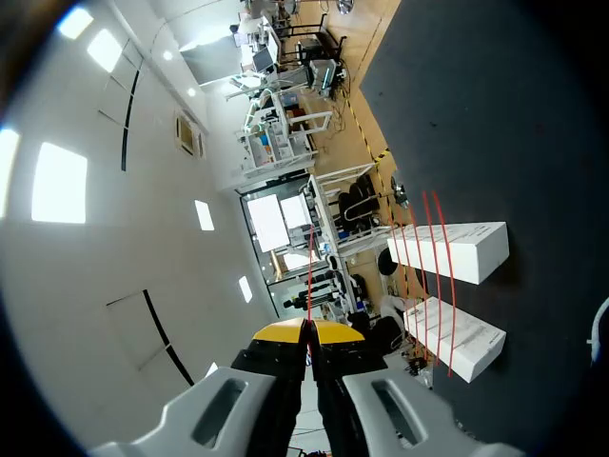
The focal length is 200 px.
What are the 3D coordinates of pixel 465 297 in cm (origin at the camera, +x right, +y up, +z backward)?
(36.6, -15.1, -34.5)

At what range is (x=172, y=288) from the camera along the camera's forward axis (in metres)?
1.931

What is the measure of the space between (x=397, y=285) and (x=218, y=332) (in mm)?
2729

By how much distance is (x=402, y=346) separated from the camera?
2087mm

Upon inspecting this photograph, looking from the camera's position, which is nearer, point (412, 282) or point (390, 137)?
point (390, 137)

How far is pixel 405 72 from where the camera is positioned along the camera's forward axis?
29.5cm

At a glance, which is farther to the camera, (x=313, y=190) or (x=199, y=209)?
(x=199, y=209)

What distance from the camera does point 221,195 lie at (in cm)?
479.2

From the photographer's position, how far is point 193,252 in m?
2.742

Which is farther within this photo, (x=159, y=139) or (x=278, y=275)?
(x=278, y=275)

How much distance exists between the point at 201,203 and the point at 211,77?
4061 mm

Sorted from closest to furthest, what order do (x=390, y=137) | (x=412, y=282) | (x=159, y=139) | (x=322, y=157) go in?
(x=390, y=137) < (x=412, y=282) < (x=159, y=139) < (x=322, y=157)

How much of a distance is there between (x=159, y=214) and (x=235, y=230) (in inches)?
130.77

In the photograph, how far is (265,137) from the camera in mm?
4334

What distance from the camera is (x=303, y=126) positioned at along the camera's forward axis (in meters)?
4.185

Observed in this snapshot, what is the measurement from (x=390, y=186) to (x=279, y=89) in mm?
1880

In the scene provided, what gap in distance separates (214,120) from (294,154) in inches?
103.35

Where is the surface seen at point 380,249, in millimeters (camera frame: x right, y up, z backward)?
(966, -231, -2621)

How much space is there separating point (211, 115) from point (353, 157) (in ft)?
14.728

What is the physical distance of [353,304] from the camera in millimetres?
1965

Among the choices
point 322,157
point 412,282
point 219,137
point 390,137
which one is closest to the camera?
point 390,137

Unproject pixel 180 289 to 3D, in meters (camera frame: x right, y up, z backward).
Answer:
(-1.632, -0.719, -2.081)

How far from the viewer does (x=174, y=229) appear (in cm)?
234.4
